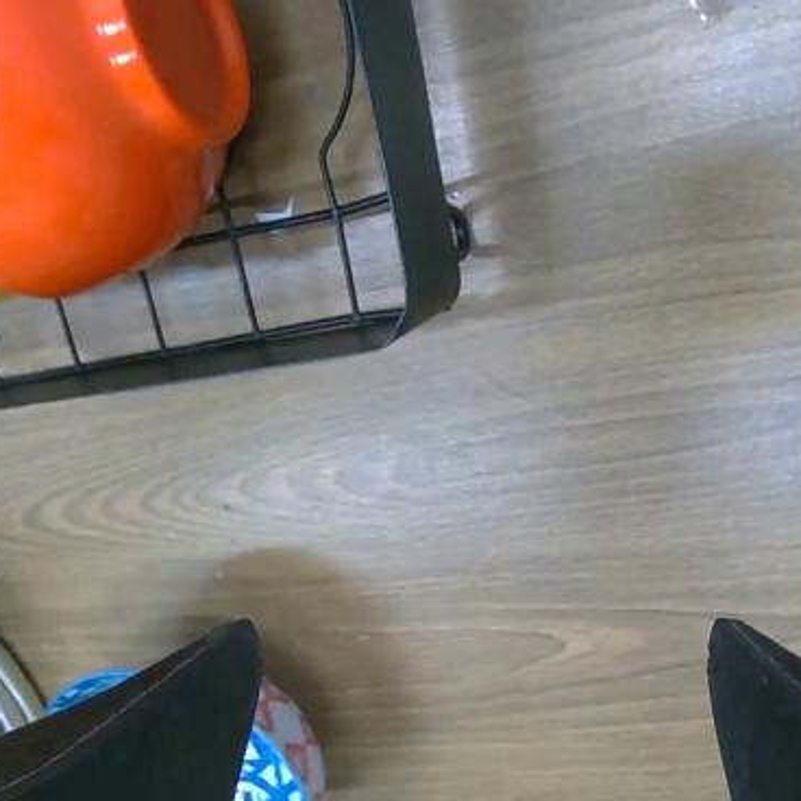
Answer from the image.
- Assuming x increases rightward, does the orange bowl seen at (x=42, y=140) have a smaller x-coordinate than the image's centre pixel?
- yes
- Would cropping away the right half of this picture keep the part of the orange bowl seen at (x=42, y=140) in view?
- yes
